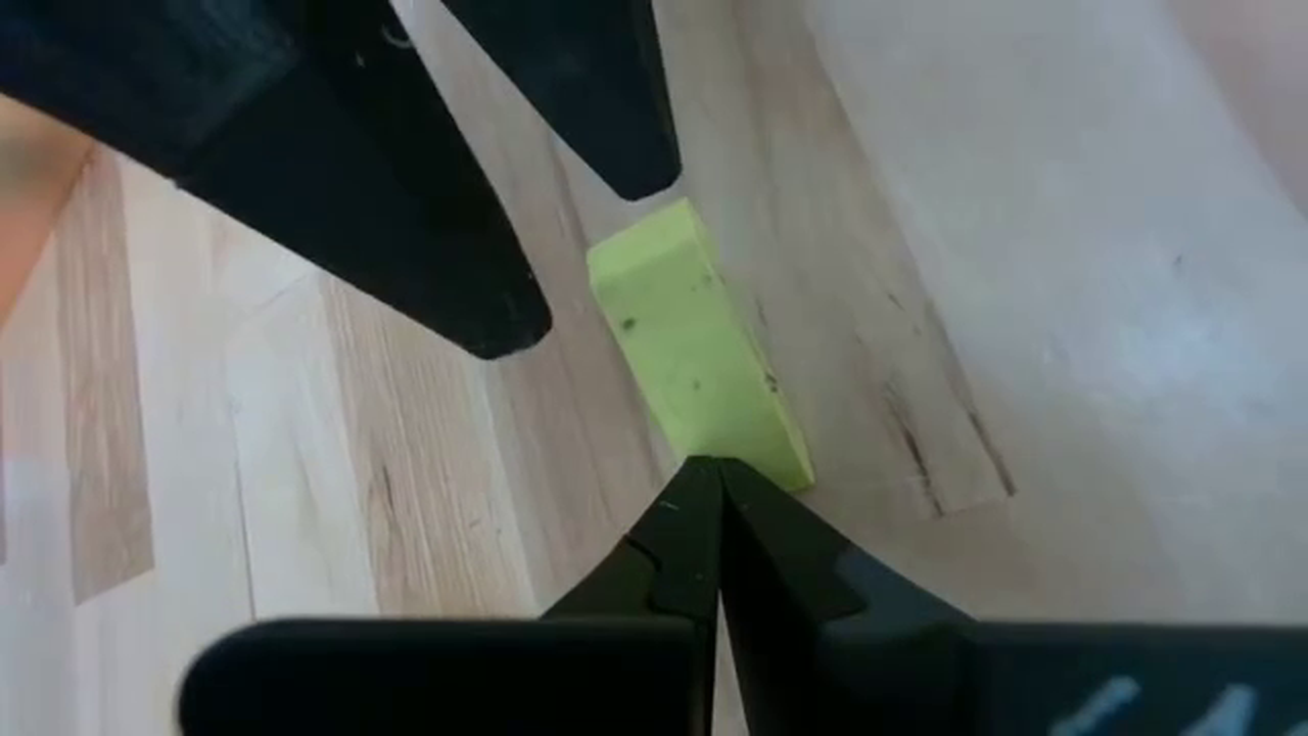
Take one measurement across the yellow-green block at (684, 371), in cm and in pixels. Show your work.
Physical size ≈ 1.9 cm
Opposite edges: (643, 391), (750, 340)
Size in pixels = √((750 - 643)² + (391 - 340)²) = 119 px
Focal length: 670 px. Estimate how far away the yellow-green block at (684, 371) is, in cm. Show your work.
Distance = focal length · physical size / size in pixels = 670 · 1.9 / 119 = 10.7 cm
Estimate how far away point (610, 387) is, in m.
0.134
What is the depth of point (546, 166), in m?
0.149
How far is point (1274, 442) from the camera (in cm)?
8.8
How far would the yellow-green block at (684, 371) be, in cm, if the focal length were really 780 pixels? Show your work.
Distance = focal length · physical size / size in pixels = 780 · 1.9 / 119 = 12.5 cm
